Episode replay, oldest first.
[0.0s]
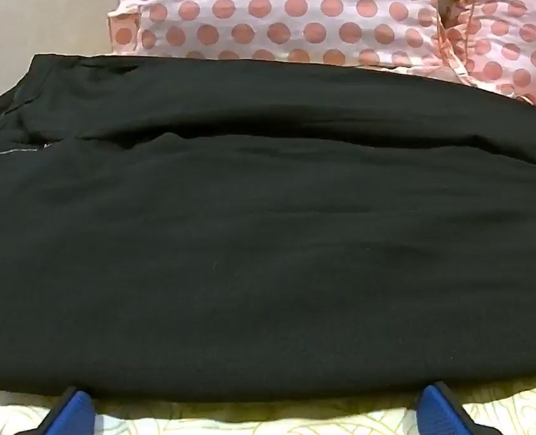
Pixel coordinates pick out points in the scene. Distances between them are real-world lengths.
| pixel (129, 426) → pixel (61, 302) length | 5 centimetres |
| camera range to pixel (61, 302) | 12 centimetres |
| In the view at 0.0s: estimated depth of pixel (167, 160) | 22 centimetres |
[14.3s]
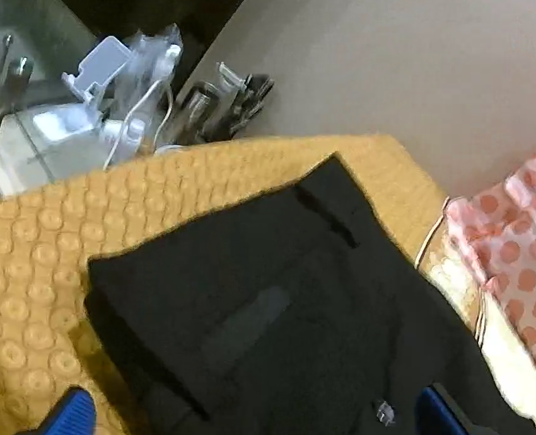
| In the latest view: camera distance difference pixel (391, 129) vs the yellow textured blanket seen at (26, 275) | 49 centimetres |
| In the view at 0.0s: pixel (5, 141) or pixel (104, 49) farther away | Pixel (104, 49) |
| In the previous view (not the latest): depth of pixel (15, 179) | 21 centimetres |
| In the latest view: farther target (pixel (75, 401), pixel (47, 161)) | Pixel (47, 161) |
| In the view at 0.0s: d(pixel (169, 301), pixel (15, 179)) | 16 centimetres |
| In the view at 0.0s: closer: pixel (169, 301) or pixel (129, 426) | Pixel (129, 426) |
